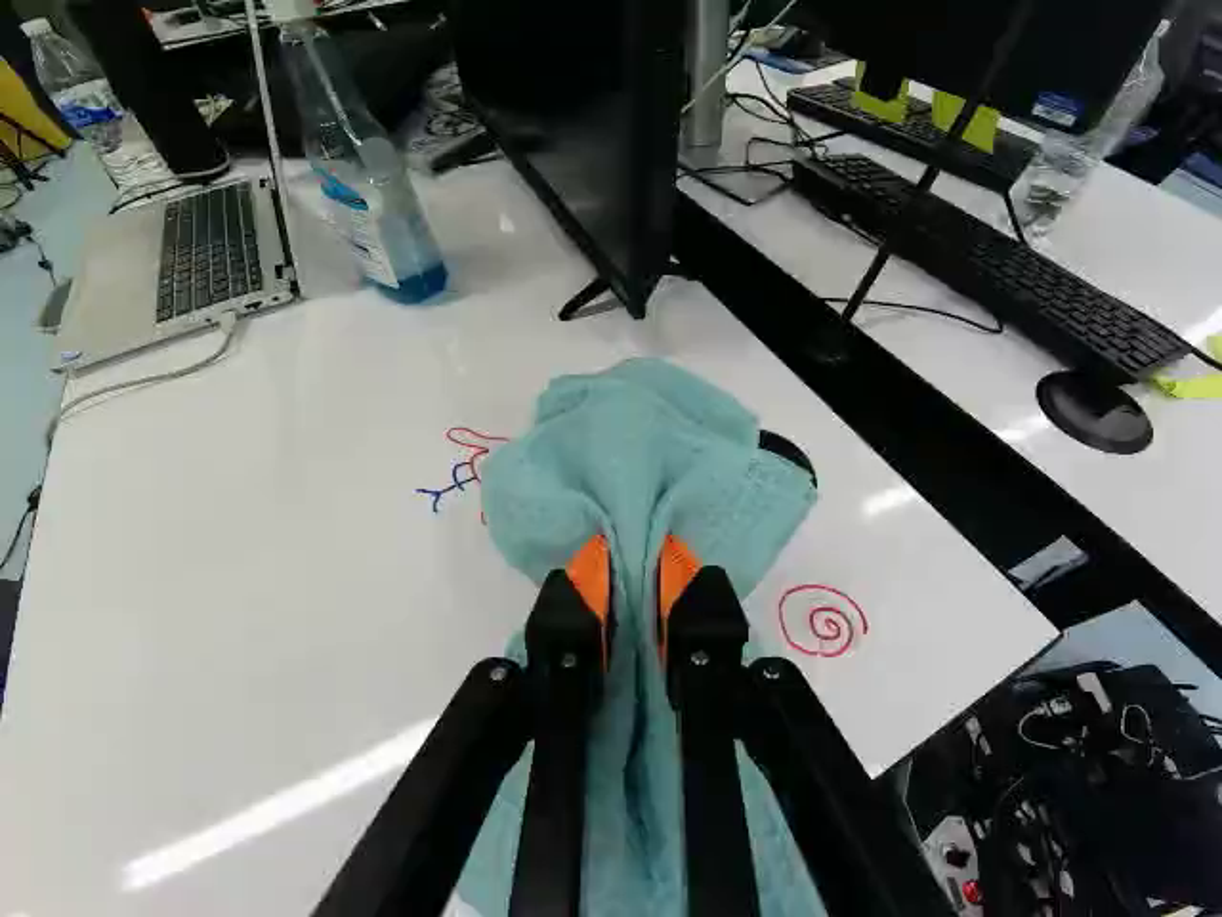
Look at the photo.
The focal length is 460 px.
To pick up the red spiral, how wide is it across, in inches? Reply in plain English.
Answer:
I'd put it at 2.2 inches.
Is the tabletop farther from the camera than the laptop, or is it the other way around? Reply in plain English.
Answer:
The laptop is further away.
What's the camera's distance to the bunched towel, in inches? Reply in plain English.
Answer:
I'd estimate 7.6 inches.
